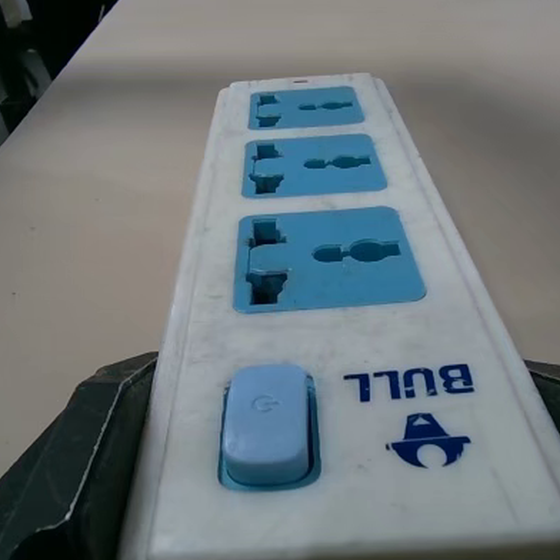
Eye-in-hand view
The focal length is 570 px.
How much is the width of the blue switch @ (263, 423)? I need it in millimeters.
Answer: 12 mm
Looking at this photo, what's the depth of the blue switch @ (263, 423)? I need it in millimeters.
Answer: 68 mm
